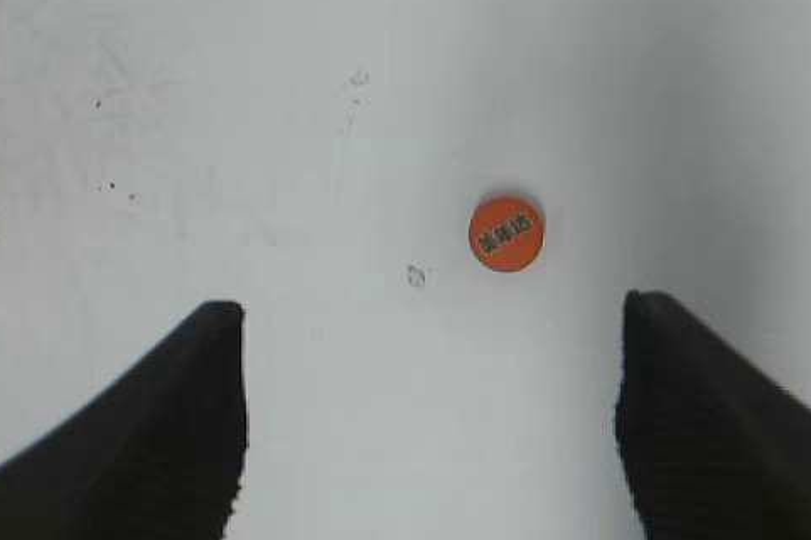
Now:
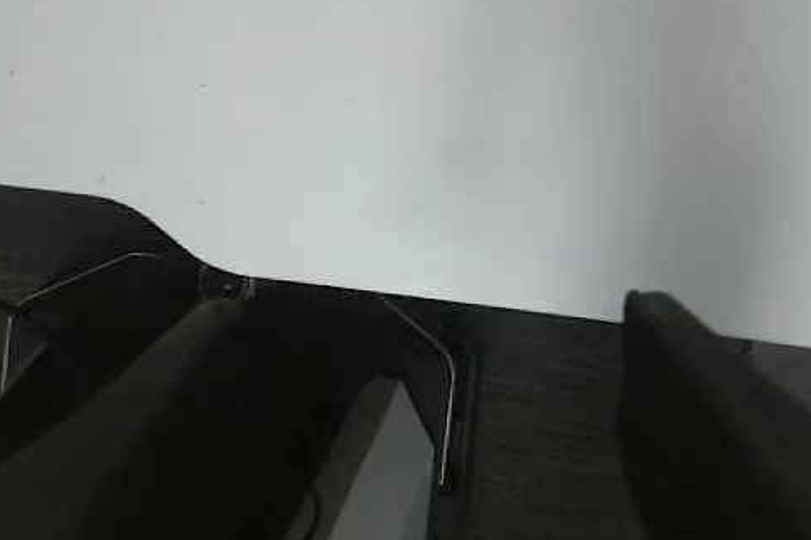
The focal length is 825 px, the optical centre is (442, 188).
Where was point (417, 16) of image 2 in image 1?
[399, 475]
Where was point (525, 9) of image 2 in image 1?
[504, 465]
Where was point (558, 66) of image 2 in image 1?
[542, 521]
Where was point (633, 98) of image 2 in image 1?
out of view
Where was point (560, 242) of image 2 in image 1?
out of view
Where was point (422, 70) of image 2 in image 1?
[408, 529]
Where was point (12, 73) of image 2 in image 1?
out of view
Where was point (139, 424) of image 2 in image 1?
on the gripper
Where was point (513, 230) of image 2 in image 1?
out of view
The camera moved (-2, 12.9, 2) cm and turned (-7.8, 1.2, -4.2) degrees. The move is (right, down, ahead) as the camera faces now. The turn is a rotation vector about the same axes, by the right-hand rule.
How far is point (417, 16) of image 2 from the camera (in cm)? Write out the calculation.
In image 1: (399, 475)
Lens distortion: small
Without the rotation = (399, 475) rotated by (7.8, -1.2, 4.2) degrees = (367, 350)
Parallax in y = 350 - 16 = 334 px
Pixels from centre = 350 - 188 = 162 px
Depth = (focal length * move down - pixels from centre * move ahead) / parallax = (825 * 12.9 - 162 * 2) / 334 = (10642.5 - 324) / 334 = 10318.5 / 334 = 30.9 cm
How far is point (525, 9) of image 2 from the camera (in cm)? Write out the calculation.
In image 1: (504, 465)
Lens distortion: small
Without the rotation = (504, 465) rotated by (7.8, -1.2, 4.2) degrees = (469, 348)
Parallax in y = 348 - 9 = 339 px
Pixels from centre = 348 - 188 = 160 px
Depth = (focal length * move down - pixels from centre * move ahead) / parallax = (825 * 12.9 - 160 * 2) / 339 = (10642.5 - 320) / 339 = 10322.5 / 339 = 30.4 cm
